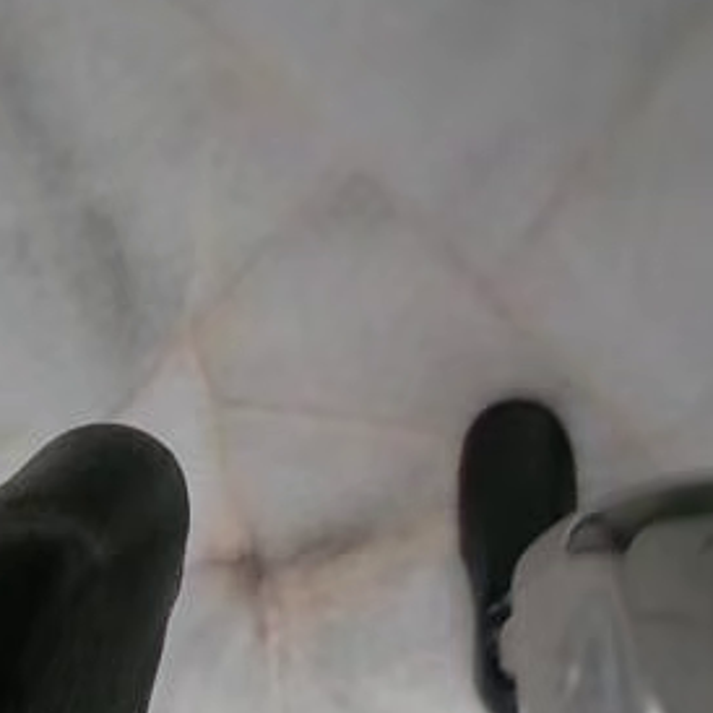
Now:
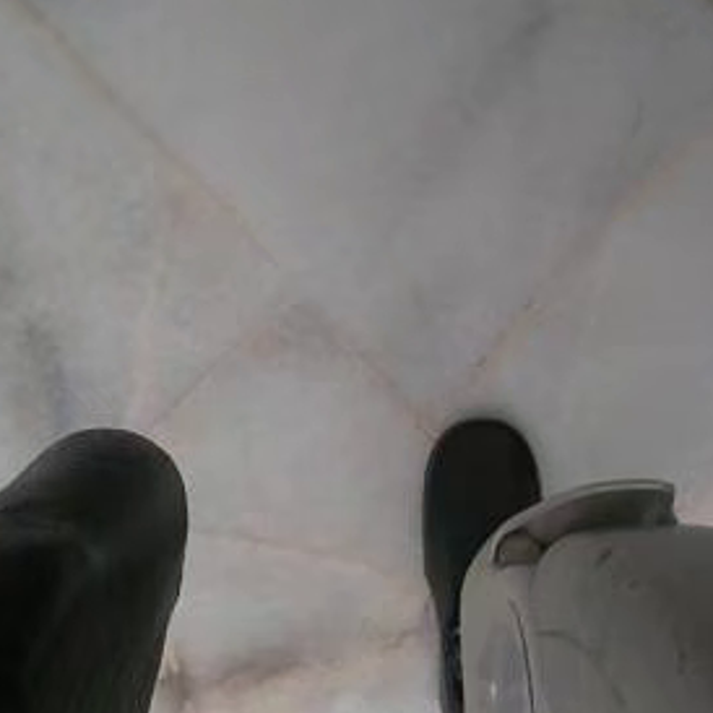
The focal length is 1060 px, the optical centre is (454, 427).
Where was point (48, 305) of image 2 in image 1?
[105, 189]
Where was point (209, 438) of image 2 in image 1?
[271, 314]
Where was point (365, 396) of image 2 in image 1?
[424, 264]
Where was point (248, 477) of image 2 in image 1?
[312, 351]
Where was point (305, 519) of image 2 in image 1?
[371, 390]
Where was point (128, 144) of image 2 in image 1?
[176, 23]
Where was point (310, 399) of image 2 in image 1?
[370, 269]
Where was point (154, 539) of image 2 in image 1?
on the gripper
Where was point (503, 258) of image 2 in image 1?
[555, 117]
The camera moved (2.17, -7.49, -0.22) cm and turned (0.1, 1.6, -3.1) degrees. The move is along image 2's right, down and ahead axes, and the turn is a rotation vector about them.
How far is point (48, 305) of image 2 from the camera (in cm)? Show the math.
In image 1: (105, 189)
Lens distortion: small
With the camera's turn undone = (105, 189) rotated by (-0.1, -1.6, 3.1) degrees = (86, 169)
Disparity in y = 169 - 305 = -136 px
Pixels from centre = 169 - 427 = -258 px
Depth = (focal length × move down - pixels from centre × move ahead) / disparity = (1060 × (-7.49) - (-258) × (-0.22)) / (-136) = (-7939.4 - 56.76) / (-136) = -7996.16 / (-136) = 58.8 cm
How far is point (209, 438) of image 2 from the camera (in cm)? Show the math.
In image 1: (271, 314)
Lens distortion: small
With the camera's turn undone = (271, 314) rotated by (-0.1, -1.6, 3.1) degrees = (247, 305)
Disparity in y = 305 - 438 = -133 px
Pixels from centre = 305 - 427 = -122 px
Depth = (focal length × move down - pixels from centre × move ahead) / disparity = (1060 × (-7.49) - (-122) × (-0.22)) / (-133) = (-7939.4 - 26.84) / (-133) = -7966.24 / (-133) = 59.9 cm
